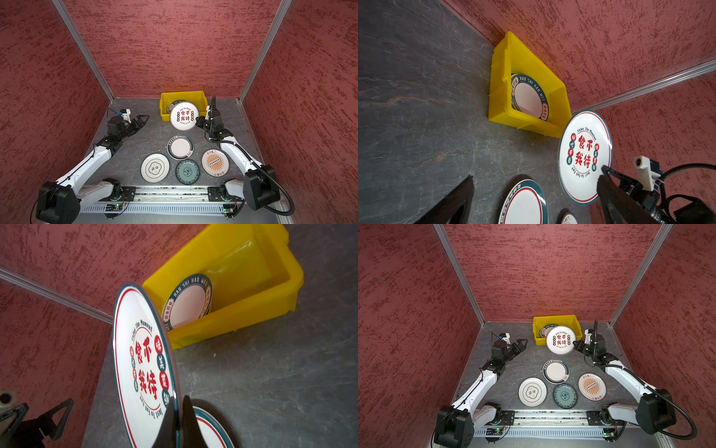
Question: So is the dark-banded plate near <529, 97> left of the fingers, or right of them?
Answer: The answer is left.

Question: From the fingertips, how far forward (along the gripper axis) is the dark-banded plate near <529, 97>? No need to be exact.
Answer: Approximately 36 centimeters.

